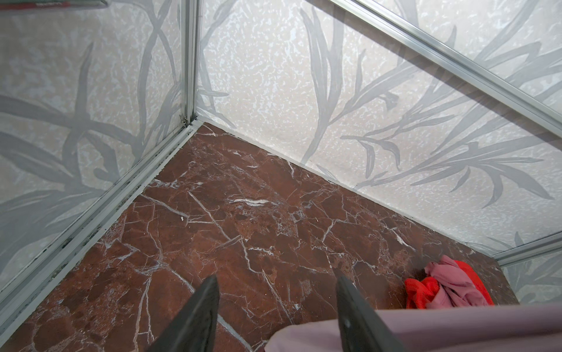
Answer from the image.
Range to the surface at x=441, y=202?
65.2 centimetres.
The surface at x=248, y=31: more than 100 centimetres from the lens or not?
Nope.
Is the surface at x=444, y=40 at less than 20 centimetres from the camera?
Nope.
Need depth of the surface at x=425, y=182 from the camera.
61.8 centimetres.
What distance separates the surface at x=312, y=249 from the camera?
46.9 centimetres.
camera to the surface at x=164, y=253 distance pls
35.6 centimetres.
